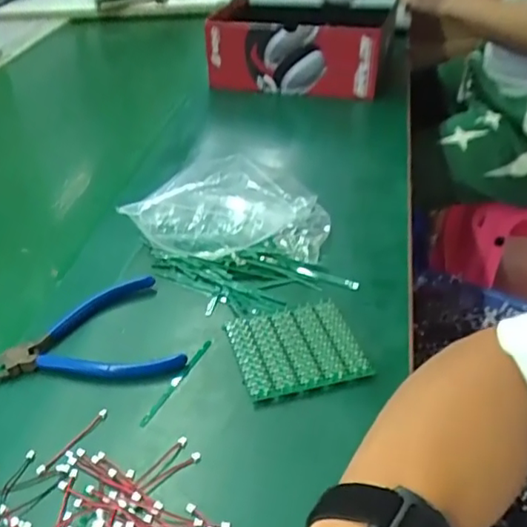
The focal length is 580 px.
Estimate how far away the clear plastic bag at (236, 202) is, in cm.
52.2
